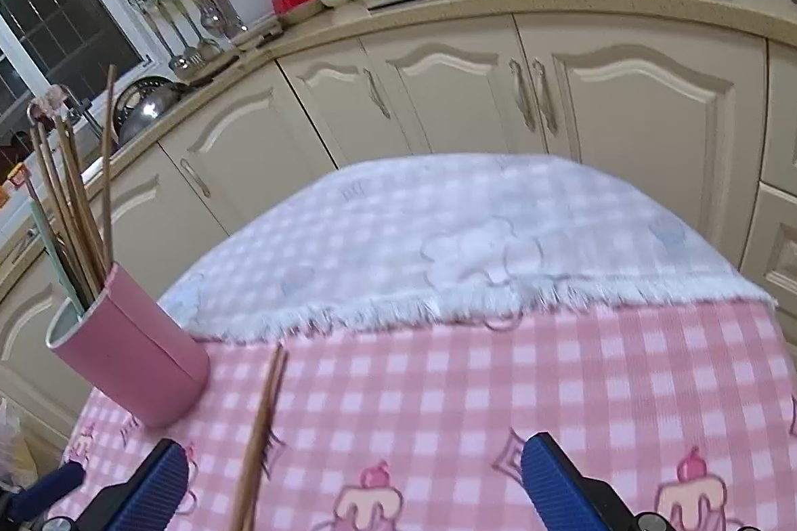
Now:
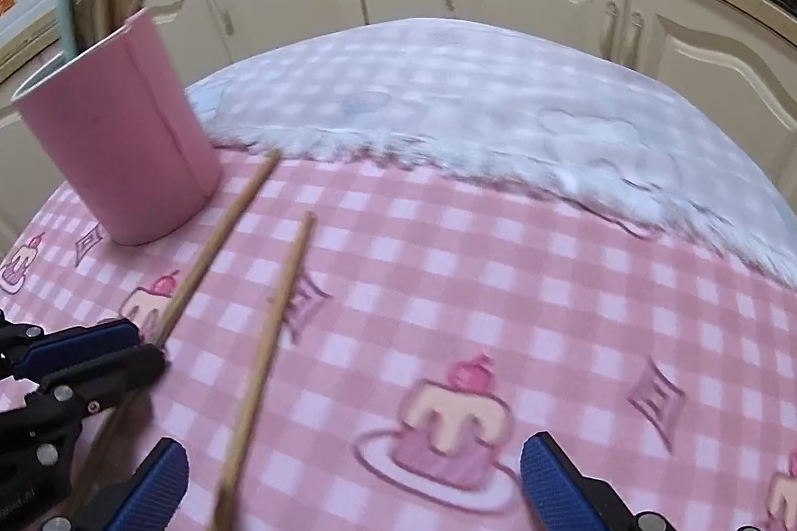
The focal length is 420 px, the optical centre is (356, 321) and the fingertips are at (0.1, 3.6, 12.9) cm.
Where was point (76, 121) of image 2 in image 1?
[95, 359]
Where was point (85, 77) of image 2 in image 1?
[92, 329]
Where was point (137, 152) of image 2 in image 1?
[143, 369]
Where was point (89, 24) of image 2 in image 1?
[81, 277]
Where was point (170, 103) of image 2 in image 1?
[155, 329]
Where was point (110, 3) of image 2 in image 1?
[90, 258]
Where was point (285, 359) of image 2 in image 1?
[264, 489]
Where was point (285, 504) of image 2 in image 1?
out of view
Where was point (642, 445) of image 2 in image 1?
[507, 497]
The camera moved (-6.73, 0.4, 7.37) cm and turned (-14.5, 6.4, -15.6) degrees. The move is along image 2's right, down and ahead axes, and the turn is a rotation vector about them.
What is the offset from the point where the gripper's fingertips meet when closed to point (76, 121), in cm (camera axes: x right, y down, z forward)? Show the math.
In image 1: (95, 359)
Lens distortion: too large to triangulate
Estimated depth ≈ 13.7 cm
Right of the camera ≈ -12.2 cm
Down from the camera ≈ -8.7 cm
From the fingertips = (right, down, depth) - fingertips = (-12.2, -8.7, 13.7) - (0.1, 3.6, 12.9) = (-12.3, -12.3, 0.8) cm
Is that point where the fingertips would close? no
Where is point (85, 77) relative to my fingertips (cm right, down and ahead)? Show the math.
In image 1: (92, 329)
Lens distortion: too large to triangulate
Estimated depth ≈ 12.4 cm
Right of the camera ≈ -11.2 cm
Down from the camera ≈ -10.1 cm
From the fingertips = (right, down, depth) - fingertips = (-11.2, -10.1, 12.4) - (0.1, 3.6, 12.9) = (-11.3, -13.7, -0.5) cm
Is that point where the fingertips would close? no
